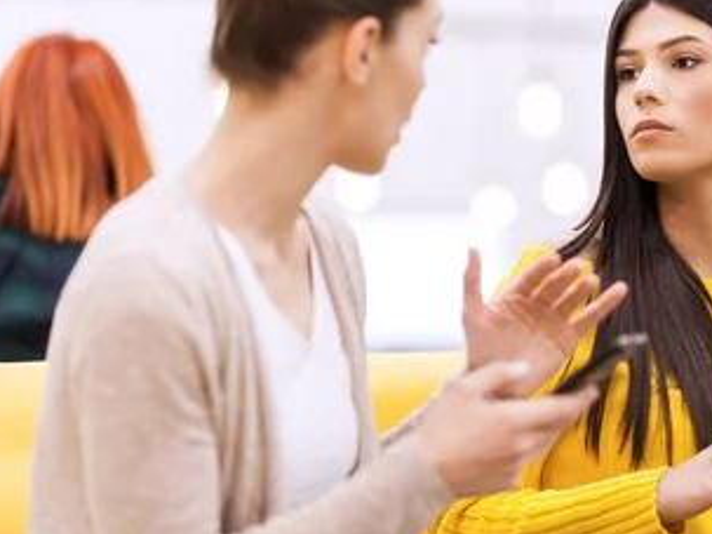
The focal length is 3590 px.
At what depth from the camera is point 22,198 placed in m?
6.65

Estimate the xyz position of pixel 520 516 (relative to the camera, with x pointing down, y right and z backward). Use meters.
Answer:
(0.27, 0.18, -3.96)

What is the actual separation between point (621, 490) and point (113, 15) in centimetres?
1328

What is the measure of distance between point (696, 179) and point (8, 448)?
90cm

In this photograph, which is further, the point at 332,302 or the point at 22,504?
the point at 22,504

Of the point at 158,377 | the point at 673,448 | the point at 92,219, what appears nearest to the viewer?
the point at 158,377

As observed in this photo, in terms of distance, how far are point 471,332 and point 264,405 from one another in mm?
283

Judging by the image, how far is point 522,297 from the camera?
327cm

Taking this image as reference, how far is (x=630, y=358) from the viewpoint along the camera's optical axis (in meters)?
4.15

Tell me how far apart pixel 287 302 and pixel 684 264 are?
1225 millimetres

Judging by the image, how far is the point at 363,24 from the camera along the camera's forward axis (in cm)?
308

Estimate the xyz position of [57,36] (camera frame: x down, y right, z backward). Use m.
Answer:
(-0.42, -0.55, -6.60)

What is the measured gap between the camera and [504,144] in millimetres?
18955

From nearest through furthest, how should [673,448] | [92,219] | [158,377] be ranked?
[158,377] → [673,448] → [92,219]

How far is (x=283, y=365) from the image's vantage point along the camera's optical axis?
3110 millimetres

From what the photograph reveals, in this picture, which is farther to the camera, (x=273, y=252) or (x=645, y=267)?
(x=645, y=267)

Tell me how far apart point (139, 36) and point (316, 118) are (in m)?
14.1

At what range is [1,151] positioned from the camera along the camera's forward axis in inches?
262

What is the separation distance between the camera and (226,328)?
2.97 m

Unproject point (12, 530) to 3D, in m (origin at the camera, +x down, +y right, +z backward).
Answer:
(0.31, -0.41, -4.29)

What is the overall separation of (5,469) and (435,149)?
14.3 meters

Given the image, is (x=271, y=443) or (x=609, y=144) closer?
(x=271, y=443)

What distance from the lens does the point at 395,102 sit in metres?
3.15
